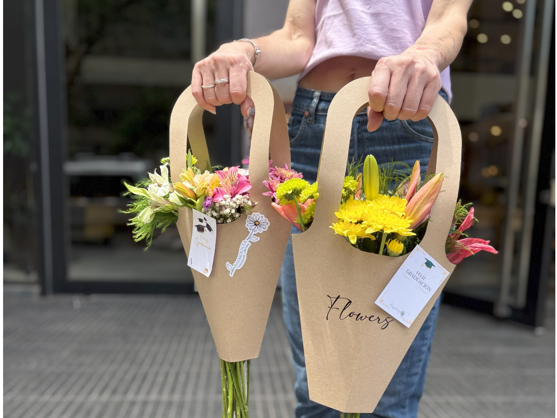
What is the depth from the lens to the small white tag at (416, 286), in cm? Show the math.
Edges: (433, 258), (390, 315)
True span across the line of sight ≈ 9.8 cm
Span in pixels = √((433 − 390)² + (315 − 258)²) = 71 px
Focal length ≈ 420 px
Depth = focal length × true span ÷ span in pixels = 420 × 9.8 ÷ 71 = 58.0 cm
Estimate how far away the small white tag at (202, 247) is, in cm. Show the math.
Edges: (204, 214), (200, 272)
True span across the line of sight ≈ 9.3 cm
Span in pixels = √((204 − 200)² + (272 − 214)²) = 58 px
Depth = focal length × true span ÷ span in pixels = 420 × 9.3 ÷ 58 = 67.3 cm
